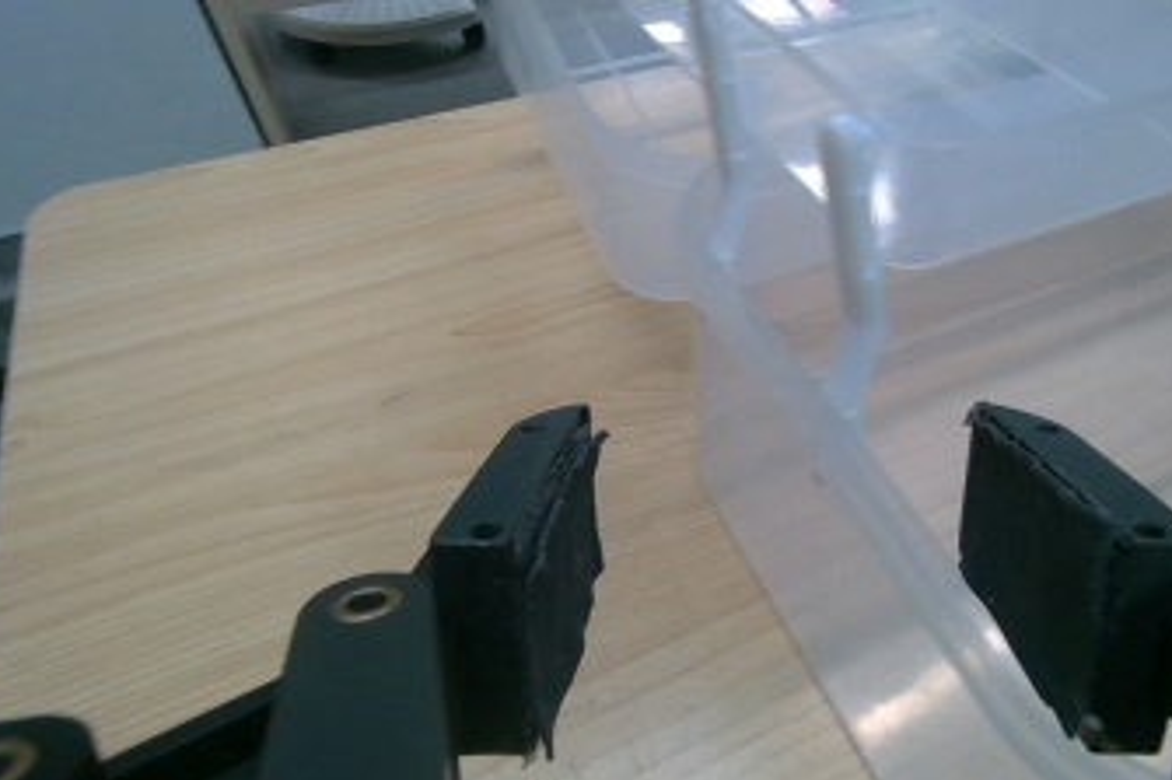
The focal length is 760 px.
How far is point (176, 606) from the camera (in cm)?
23.2
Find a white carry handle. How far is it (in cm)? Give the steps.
Position in the image: (848, 141)
Endpoints: (851, 116), (856, 421)
Apparent size = √((856 − 851)² + (421 − 116)²) = 305 px
True size ≈ 5.9 cm
Depth = focal length × true size / apparent size = 760 × 5.9 / 305 = 14.7 cm
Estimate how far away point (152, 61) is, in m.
1.08
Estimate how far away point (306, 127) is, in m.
1.49
